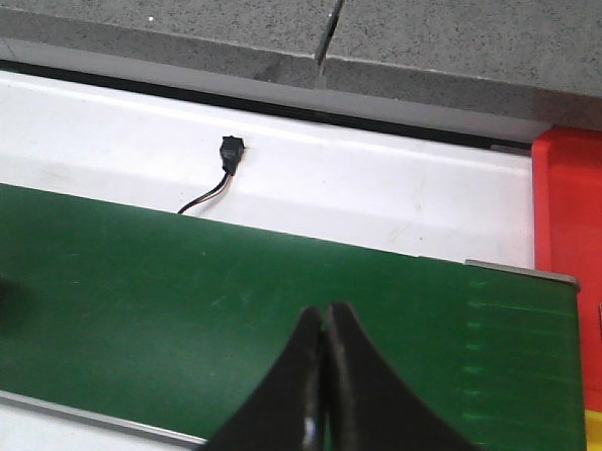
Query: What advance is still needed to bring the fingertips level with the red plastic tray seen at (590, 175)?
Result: approximately 365mm
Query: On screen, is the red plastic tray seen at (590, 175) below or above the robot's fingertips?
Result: above
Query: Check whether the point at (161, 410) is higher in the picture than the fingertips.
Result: no
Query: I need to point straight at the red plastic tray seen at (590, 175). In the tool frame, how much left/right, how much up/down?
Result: right by 252mm; down by 67mm
